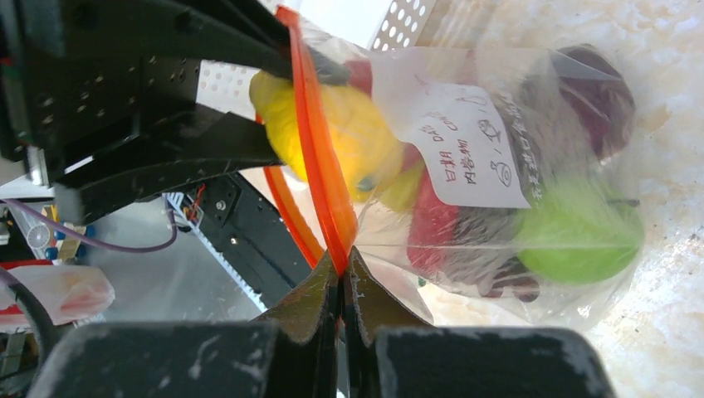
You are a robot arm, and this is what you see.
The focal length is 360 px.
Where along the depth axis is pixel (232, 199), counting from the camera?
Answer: Roughly 49.6 cm.
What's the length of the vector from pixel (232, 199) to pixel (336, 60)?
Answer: Roughly 36.6 cm.
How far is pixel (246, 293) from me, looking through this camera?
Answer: Roughly 49.7 cm.
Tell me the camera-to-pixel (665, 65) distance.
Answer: Roughly 25.5 cm.
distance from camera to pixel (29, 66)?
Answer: Roughly 10.7 cm.
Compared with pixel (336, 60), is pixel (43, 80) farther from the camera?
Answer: No.
